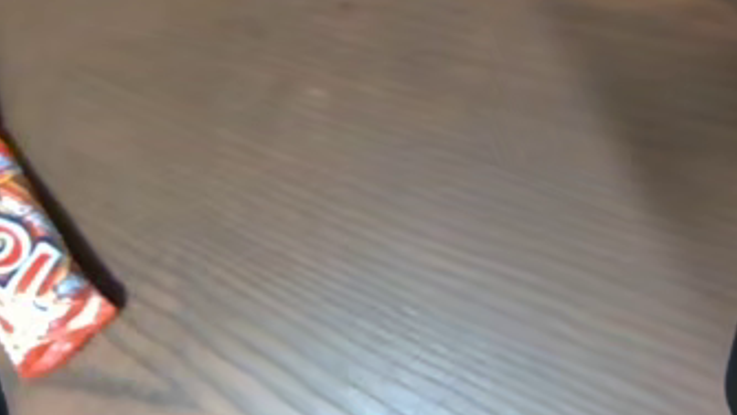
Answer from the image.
1. Can you tell how far point x=312, y=314 is from the camera, in centimetres? Roughly is fine. Say it as you would aloud.
twenty-seven centimetres
2. What depth does the camera see point x=190, y=58 at, in centimetres? Roughly is fine. Say it as you would aloud.
thirty centimetres
3. Say which is more distant from the camera: point x=691, y=151 or point x=305, y=38.
point x=305, y=38
4. How far is point x=27, y=360 from me, looking through this camera, in centimetres? Roughly is fine. Say it as you would aloud.
thirty centimetres
5. What depth would a depth sensor at the camera report for point x=537, y=179, in centimetres? Roughly is fine. Say it as you would aloud.
twenty-four centimetres
6. How long would a straight line from point x=257, y=237 to point x=691, y=151 be, in centimetres? Roughly is fine. Say it as you would aloud.
sixteen centimetres
